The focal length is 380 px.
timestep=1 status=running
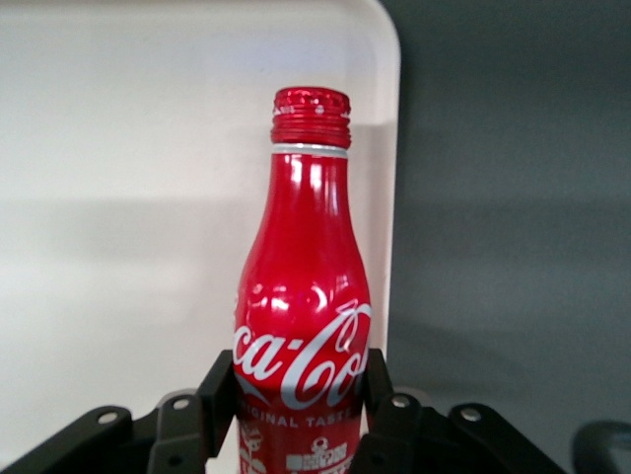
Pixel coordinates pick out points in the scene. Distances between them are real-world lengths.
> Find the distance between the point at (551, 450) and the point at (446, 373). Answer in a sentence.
The distance from the point at (551, 450) to the point at (446, 373) is 75 mm.
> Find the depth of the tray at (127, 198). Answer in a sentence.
In camera coordinates, the tray at (127, 198) has a depth of 200 mm.
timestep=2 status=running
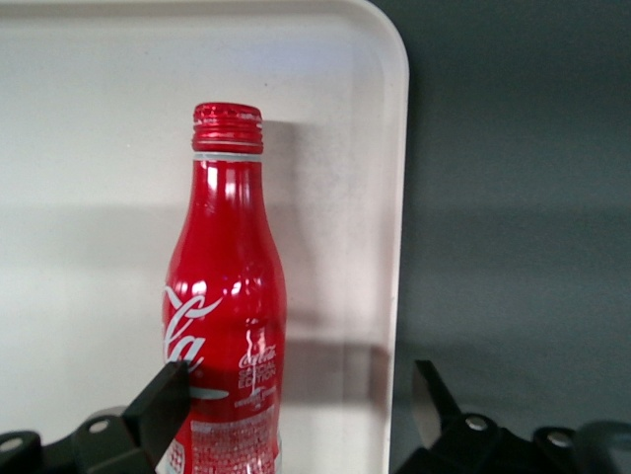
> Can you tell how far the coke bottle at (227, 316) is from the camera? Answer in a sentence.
The camera sees the coke bottle at (227, 316) at a depth of 141 mm.
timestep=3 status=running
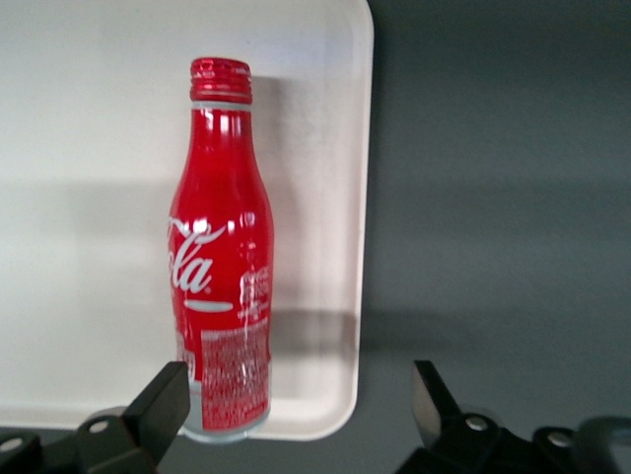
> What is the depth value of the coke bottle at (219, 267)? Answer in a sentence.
In this image, the depth of the coke bottle at (219, 267) is roughly 172 mm.
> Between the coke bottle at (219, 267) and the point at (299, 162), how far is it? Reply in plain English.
Straight-line distance, the point at (299, 162) to the coke bottle at (219, 267): 77 mm.
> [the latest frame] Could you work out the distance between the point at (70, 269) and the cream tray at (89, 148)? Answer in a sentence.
A string stretched from the point at (70, 269) to the cream tray at (89, 148) would measure 75 mm.
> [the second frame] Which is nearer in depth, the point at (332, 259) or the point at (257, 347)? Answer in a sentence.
Between the point at (332, 259) and the point at (257, 347), the one closer to the camera is the point at (257, 347).
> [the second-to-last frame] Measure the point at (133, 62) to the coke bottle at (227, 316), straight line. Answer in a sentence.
The point at (133, 62) and the coke bottle at (227, 316) are 134 mm apart.
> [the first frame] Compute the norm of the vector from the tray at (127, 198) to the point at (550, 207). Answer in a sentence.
A string stretched from the tray at (127, 198) to the point at (550, 207) would measure 217 mm.
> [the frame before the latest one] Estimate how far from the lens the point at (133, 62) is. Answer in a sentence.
Seen from the camera, the point at (133, 62) lies at a depth of 183 mm.
